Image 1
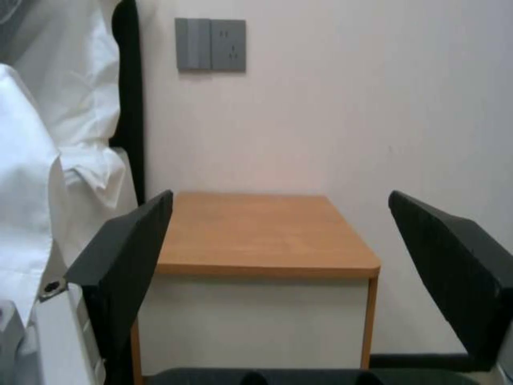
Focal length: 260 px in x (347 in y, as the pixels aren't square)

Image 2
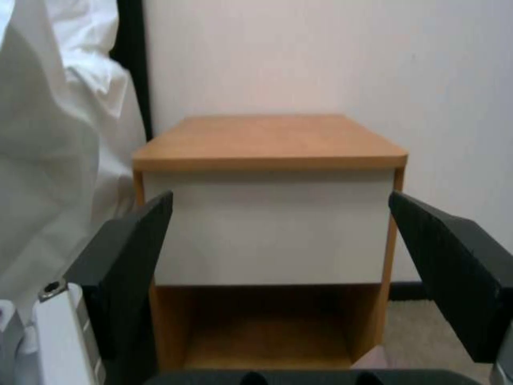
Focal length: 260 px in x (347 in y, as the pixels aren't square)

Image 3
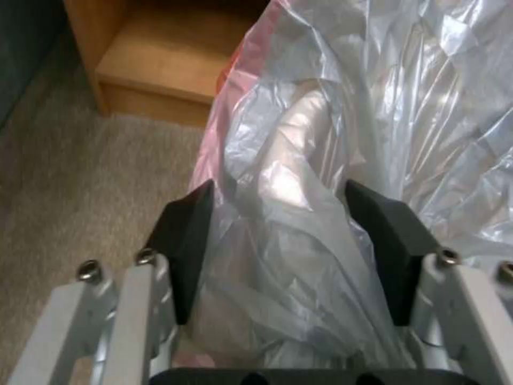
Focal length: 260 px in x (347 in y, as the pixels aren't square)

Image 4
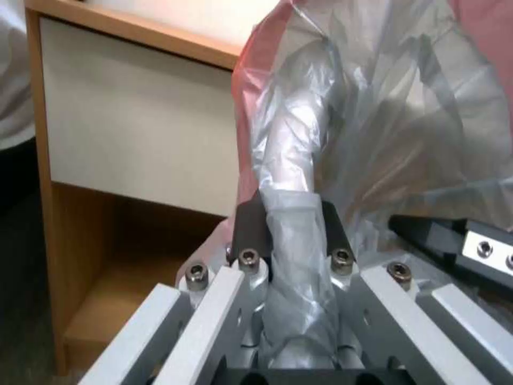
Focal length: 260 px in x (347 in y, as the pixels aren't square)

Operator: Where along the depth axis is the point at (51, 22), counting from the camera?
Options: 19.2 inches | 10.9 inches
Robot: 10.9 inches
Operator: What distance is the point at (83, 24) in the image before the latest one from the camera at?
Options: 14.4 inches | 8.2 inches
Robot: 14.4 inches
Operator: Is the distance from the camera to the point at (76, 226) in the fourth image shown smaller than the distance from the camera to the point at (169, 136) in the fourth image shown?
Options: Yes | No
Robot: No
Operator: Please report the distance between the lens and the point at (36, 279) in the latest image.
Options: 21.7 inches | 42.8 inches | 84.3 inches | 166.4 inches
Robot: 21.7 inches
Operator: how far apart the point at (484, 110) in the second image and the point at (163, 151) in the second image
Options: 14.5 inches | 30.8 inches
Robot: 30.8 inches
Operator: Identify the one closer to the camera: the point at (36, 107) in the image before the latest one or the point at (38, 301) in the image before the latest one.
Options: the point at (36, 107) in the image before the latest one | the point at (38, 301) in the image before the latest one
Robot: the point at (38, 301) in the image before the latest one
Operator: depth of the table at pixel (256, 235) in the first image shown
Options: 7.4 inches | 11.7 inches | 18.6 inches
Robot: 18.6 inches
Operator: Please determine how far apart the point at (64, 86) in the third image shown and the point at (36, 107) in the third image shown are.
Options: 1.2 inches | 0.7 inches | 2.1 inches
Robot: 2.1 inches
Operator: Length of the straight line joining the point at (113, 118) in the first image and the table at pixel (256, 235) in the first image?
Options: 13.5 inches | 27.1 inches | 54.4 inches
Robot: 13.5 inches
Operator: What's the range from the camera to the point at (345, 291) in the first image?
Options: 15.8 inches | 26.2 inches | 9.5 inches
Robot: 15.8 inches
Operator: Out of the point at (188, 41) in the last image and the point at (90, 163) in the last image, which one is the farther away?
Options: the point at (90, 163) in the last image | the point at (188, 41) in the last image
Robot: the point at (90, 163) in the last image
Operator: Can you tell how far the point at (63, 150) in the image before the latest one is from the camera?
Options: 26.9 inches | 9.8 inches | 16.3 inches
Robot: 16.3 inches
